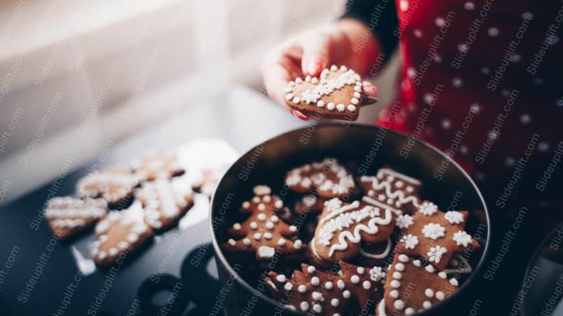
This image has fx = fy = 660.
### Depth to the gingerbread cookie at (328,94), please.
approximately 54.5 cm

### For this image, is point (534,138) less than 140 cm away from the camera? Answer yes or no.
yes

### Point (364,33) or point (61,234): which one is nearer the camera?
point (61,234)

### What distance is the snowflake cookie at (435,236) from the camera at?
approximately 53.6 cm

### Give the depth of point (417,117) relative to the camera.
approximately 74.0 cm

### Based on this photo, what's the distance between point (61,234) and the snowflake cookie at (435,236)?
approximately 32.0 cm

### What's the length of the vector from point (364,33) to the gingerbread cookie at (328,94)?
approximately 19.6 cm

